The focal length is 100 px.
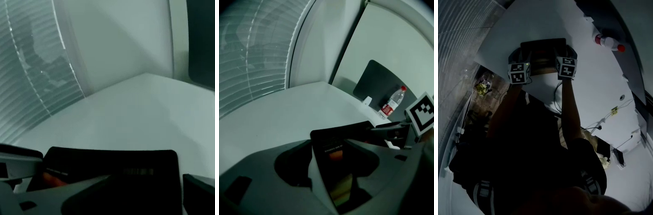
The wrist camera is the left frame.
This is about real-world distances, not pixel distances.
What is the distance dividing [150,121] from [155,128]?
2.3cm

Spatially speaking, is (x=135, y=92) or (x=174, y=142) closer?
(x=174, y=142)

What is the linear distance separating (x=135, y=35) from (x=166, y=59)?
0.200 meters

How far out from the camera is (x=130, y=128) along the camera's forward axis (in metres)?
0.179

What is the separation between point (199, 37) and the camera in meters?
0.143

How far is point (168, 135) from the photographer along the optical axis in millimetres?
130

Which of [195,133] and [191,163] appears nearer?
[191,163]

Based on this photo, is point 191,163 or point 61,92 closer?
point 191,163

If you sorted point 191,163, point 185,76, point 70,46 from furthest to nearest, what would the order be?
1. point 185,76
2. point 70,46
3. point 191,163

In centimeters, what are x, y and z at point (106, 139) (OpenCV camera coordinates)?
(-0.3, 5.4, 18.1)

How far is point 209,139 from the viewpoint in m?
0.089

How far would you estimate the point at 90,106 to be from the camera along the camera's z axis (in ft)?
1.046

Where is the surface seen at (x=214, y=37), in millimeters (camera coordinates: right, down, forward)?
(178, -149, 114)

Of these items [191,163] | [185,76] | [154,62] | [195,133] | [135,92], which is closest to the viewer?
[191,163]

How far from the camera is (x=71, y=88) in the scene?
1.380ft

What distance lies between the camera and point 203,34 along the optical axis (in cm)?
13.2

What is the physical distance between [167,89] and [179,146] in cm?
18.3

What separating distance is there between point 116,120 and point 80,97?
269 mm

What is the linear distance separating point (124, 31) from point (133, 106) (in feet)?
1.034

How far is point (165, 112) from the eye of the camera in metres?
0.172

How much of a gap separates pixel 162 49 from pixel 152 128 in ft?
1.498

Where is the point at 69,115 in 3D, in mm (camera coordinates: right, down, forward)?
(-114, 21, 330)

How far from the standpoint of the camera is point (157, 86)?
279 mm
